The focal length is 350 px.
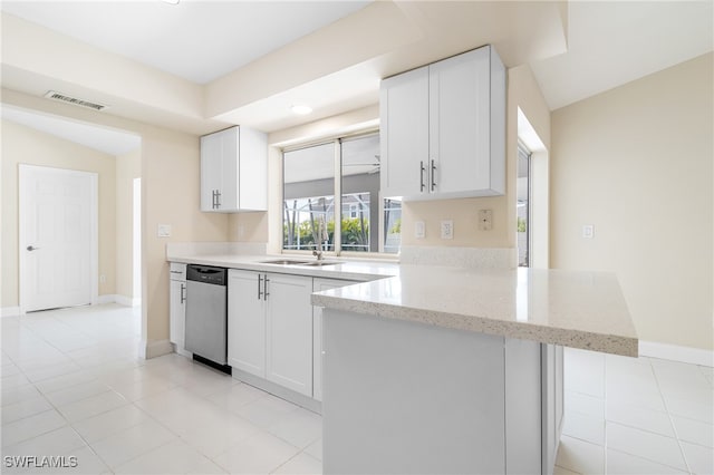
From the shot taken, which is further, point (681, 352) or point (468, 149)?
point (681, 352)

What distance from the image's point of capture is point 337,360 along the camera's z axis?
1.19 meters

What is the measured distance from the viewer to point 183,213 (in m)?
3.67

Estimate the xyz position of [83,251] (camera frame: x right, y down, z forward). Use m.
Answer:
(-4.37, 0.22, 5.61)

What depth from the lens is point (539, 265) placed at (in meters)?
3.84

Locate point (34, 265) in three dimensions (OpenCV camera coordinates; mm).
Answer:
(-4685, 413, 5105)

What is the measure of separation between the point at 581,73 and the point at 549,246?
1.76 metres

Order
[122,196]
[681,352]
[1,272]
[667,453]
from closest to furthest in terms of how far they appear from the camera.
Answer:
[667,453] → [681,352] → [1,272] → [122,196]

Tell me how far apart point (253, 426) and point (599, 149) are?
407 centimetres

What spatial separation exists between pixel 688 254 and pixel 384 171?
10.1ft

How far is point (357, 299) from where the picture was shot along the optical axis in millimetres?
1124

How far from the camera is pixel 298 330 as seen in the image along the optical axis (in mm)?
2393

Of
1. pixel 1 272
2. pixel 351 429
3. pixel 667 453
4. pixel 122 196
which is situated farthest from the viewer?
pixel 122 196

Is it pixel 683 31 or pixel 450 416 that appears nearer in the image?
pixel 450 416

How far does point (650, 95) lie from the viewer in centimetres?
341

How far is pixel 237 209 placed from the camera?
353 cm

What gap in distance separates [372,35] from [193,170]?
99.6 inches

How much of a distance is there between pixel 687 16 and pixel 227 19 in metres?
3.28

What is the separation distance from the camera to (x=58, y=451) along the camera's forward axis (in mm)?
1879

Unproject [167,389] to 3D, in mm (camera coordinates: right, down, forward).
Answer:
(-1410, 1136, 2625)

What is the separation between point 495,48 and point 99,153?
628 cm

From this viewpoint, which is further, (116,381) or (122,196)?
(122,196)

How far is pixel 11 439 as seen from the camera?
77.6 inches
